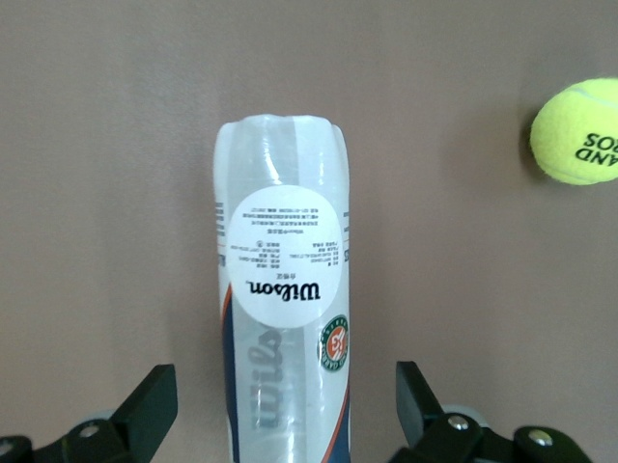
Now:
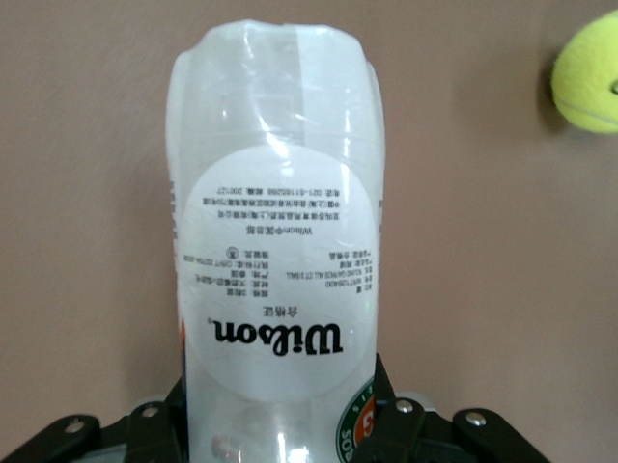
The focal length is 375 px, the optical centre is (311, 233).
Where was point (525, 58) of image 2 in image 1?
[506, 121]
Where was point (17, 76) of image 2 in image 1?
[97, 192]
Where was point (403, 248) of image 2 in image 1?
[406, 294]
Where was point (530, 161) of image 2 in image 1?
[518, 209]
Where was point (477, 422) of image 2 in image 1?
on the gripper
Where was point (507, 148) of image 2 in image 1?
[495, 200]
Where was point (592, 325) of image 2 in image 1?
[590, 348]
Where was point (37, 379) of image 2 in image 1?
hidden
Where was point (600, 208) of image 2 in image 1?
[589, 243]
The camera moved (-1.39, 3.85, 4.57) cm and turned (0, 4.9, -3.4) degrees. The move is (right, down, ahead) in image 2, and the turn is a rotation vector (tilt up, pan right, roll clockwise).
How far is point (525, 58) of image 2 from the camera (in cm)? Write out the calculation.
Same point in image 1: (506, 121)
Lens distortion: small
With the camera's turn undone = (506, 121) rotated by (0, -4.9, 3.4) degrees = (473, 136)
Parallax in y = 136 - 58 = 78 px
Pixels from centre = 136 - 233 = -97 px
Depth = (focal length * move down - pixels from centre * move ahead) / parallax = (375 * 3.85 - (-97) * 4.57) / 78 = (1443.75 - (-443.29)) / 78 = 1887.04 / 78 = 24.2 cm
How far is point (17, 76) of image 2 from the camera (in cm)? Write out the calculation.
Same point in image 1: (97, 192)
Lens distortion: small
With the camera's turn undone = (97, 192) rotated by (0, -4.9, 3.4) degrees = (55, 175)
Parallax in y = 175 - 76 = 99 px
Pixels from centre = 175 - 233 = -58 px
Depth = (focal length * move down - pixels from centre * move ahead) / parallax = (375 * 3.85 - (-58) * 4.57) / 99 = (1443.75 - (-265.06)) / 99 = 1708.81 / 99 = 17.3 cm
